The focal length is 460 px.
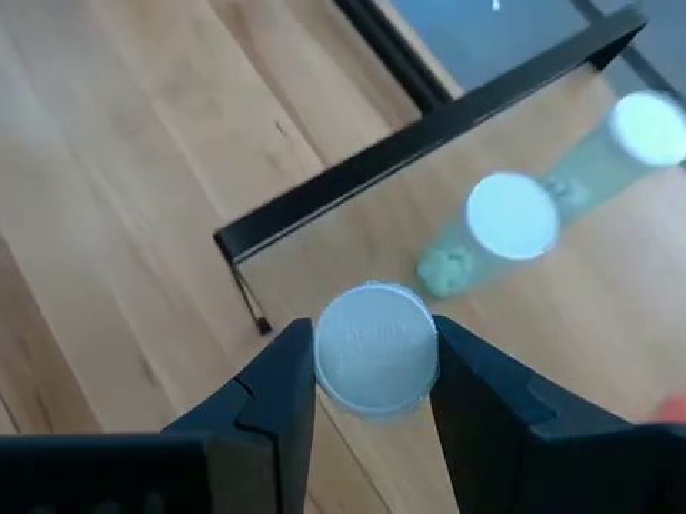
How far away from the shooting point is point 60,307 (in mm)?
304

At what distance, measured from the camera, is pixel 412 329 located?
93 millimetres

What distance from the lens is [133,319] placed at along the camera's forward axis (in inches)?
12.11

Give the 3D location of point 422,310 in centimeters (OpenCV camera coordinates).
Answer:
(1.6, 1.1, 9.5)

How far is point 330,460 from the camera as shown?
298 millimetres

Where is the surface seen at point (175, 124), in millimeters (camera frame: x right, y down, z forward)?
(-130, -102, 354)

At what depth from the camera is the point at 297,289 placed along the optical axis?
7.05 inches

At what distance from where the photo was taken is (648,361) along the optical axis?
190mm

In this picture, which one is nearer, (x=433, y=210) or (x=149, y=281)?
(x=433, y=210)

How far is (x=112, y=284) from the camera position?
1.025 feet

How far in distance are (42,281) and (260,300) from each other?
0.217 meters

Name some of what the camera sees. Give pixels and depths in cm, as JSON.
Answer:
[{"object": "pale cap", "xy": [373, 347], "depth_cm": 9.2}]

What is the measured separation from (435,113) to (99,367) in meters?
0.262

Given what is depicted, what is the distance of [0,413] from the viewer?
0.920ft

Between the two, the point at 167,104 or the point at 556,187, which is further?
the point at 167,104

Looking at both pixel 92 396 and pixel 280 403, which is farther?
pixel 92 396

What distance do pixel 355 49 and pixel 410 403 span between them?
368 mm

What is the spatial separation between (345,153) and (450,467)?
303 mm
